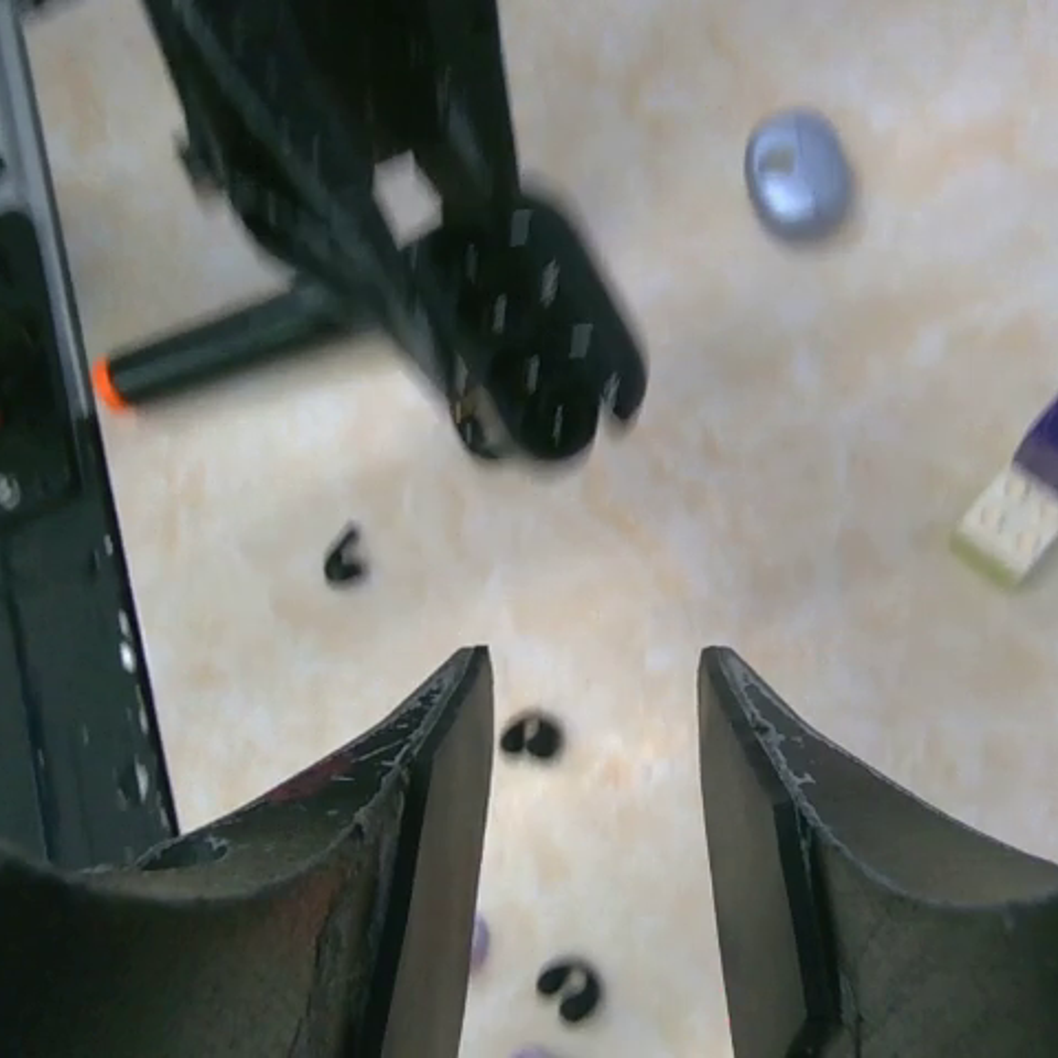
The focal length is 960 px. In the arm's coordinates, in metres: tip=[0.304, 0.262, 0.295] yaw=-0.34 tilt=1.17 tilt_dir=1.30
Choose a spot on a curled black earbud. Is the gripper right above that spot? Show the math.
Curled black earbud: pixel (571, 979)
Going straight down, the gripper lands at: (712, 767)
Gap right in the image ≈ -0.061 m
Gap up in the image ≈ -0.087 m
Image right, in the arm's axes = (cos(yaw), sin(yaw)) = (cos(-0.34), sin(-0.34)) = (0.943, -0.333)
Image up, in the arm's axes = (-sin(yaw), cos(yaw)) = (0.333, 0.943)
Move = gap right × image right + gap up × image up = -0.061 × (0.943, -0.333) + (-0.087) × (0.333, 0.943) = (-0.086, -0.062) m
Target = tip + move = (0.304, 0.262) + (-0.086, -0.062) = (0.218, 0.200) m
Length of the move = √((-0.086)² + (-0.062)²) = 0.106 m
Lined up (within 0.02 m)? 0.106 ≥ 0.02, so no
